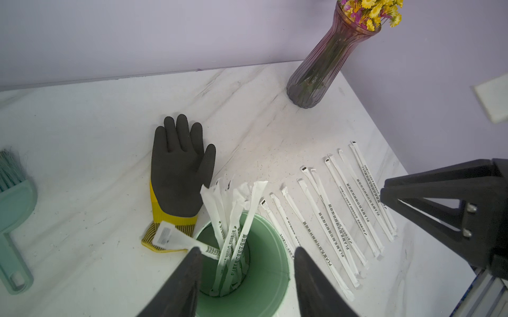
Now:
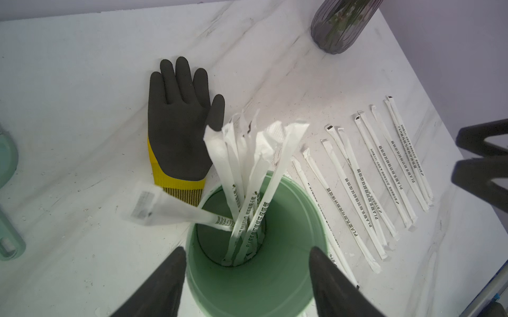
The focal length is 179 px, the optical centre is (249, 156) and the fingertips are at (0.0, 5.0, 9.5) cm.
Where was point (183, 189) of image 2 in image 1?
[178, 225]
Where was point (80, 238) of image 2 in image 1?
[83, 272]
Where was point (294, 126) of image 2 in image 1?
[258, 183]
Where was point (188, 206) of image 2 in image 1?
[189, 238]
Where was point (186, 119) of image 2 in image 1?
[183, 164]
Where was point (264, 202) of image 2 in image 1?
[243, 234]
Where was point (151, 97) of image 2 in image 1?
[155, 147]
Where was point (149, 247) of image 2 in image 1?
[144, 279]
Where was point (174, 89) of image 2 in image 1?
[175, 140]
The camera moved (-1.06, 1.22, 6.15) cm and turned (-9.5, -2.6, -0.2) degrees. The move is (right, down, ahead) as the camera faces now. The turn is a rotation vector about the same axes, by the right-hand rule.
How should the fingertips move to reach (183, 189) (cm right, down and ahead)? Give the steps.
Match in image 1: (178, 225)
Lens distortion: small
Without the rotation = (178, 225) rotated by (9.5, 2.6, 0.2) degrees = (190, 192)
Disparity in x = 190 - 183 = 7 px, too small to triangulate
Depth ~ 25.9 cm
Right of the camera ~ -9.6 cm
Down from the camera ~ 4.6 cm
Offset = (right, down, depth) - fingertips = (-9.6, 4.6, 25.9) - (0.0, 5.0, 9.5) = (-9.6, -0.4, 16.4) cm
Would the fingertips close on that exact spot? no
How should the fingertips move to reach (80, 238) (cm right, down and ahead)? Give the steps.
Match in image 1: (83, 272)
Lens distortion: small
Without the rotation = (83, 272) rotated by (9.5, 2.6, 0.2) degrees = (110, 230)
Disparity in x = 110 - 80 = 30 px
Pixels from centre = 110 - 249 = -139 px
Depth = (focal length * move right - pixels from centre * move ahead) / disparity = (179 * (-1.06) - (-139) * 6.15) / 30 = (-189.74 - (-854.85)) / 30 = 665.11 / 30 = 22.2 cm
Right of the camera ~ -21.1 cm
Down from the camera ~ 9.7 cm
Offset = (right, down, depth) - fingertips = (-21.1, 9.7, 22.2) - (0.0, 5.0, 9.5) = (-21.1, 4.7, 12.7) cm
Would the fingertips close on that exact spot? no
